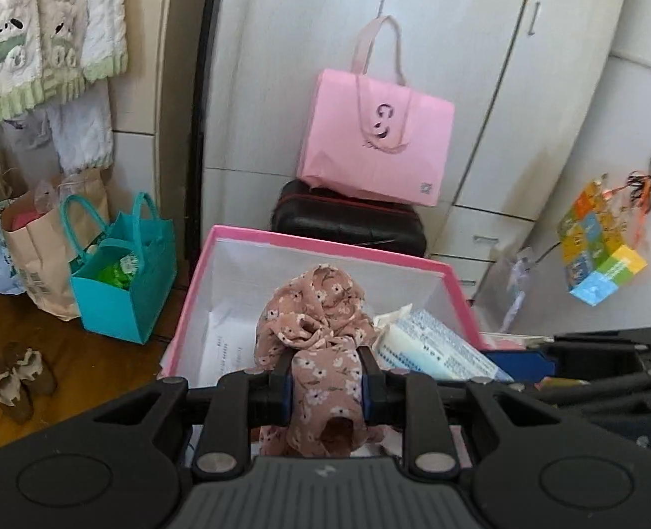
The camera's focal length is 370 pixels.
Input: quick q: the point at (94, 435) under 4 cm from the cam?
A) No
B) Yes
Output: A
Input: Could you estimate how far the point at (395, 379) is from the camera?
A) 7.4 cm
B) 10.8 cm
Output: B
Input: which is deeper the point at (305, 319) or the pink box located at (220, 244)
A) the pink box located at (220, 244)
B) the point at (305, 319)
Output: A
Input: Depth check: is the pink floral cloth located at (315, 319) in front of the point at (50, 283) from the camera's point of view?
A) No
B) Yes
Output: B
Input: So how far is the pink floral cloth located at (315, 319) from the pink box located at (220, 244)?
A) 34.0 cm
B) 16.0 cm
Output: B
